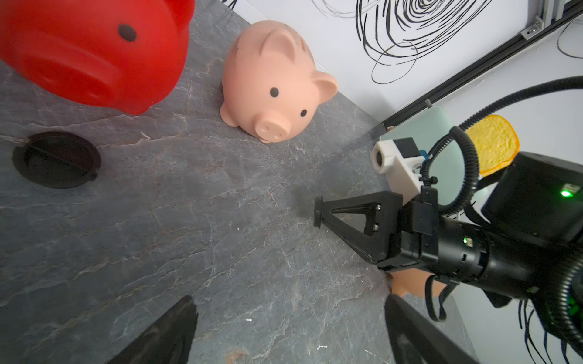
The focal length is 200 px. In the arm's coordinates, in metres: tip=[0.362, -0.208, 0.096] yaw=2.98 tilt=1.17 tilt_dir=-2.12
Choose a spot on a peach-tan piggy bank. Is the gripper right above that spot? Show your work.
Peach-tan piggy bank: pixel (276, 89)
Spot straight below the gripper: (208, 306)
Gap right in the image ~ -0.007 m (measured parallel to the ground, though from here the point appears right of the landing spot)
Gap up in the image ~ 0.153 m
Image right, in the arm's axes = (cos(yaw), sin(yaw)) = (cos(2.98), sin(2.98)) = (-0.987, 0.161)
Image up, in the arm's axes = (-sin(yaw), cos(yaw)) = (-0.161, -0.987)
Move = gap right * image right + gap up * image up = -0.007 * (-0.987, 0.161) + 0.153 * (-0.161, -0.987) = (-0.018, -0.152) m
Target = tip + move = (0.362, -0.208) + (-0.018, -0.152) = (0.344, -0.360) m
Distance to move = sqrt((-0.018)**2 + (-0.152)**2) = 0.153 m
Lined up (within 0.02 m)? 0.153 >= 0.02, so no
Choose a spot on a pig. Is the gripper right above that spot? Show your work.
Pig: pixel (102, 52)
Spot straight below the gripper: (208, 306)
Gap right in the image ~ -0.106 m
Gap up in the image ~ 0.099 m
Image right, in the arm's axes = (cos(yaw), sin(yaw)) = (cos(2.98), sin(2.98)) = (-0.987, 0.161)
Image up, in the arm's axes = (-sin(yaw), cos(yaw)) = (-0.161, -0.987)
Move = gap right * image right + gap up * image up = -0.106 * (-0.987, 0.161) + 0.099 * (-0.161, -0.987) = (0.089, -0.115) m
Target = tip + move = (0.362, -0.208) + (0.089, -0.115) = (0.451, -0.323) m
Distance to move = sqrt(0.089**2 + (-0.115)**2) = 0.145 m
Lined up (within 0.02 m)? 0.145 >= 0.02, so no
